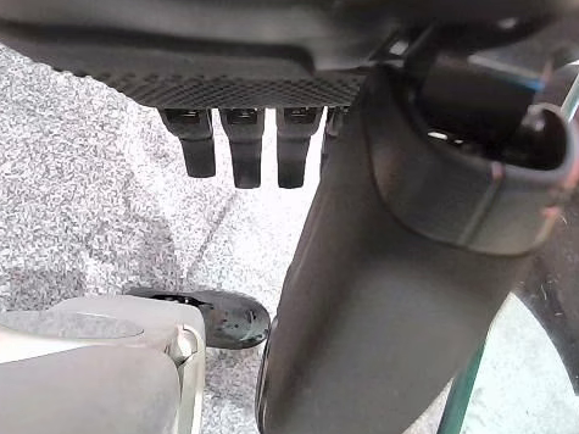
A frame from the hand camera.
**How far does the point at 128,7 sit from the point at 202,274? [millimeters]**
450

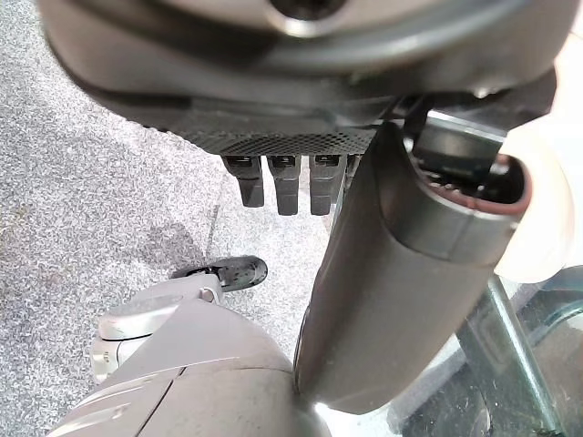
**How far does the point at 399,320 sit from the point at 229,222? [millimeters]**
540

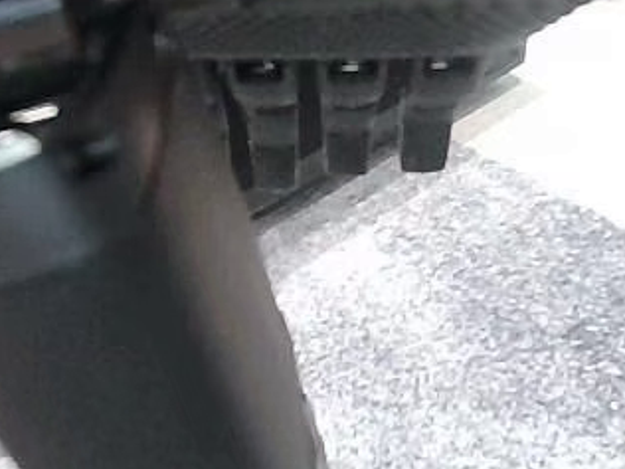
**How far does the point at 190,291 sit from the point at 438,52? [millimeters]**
41

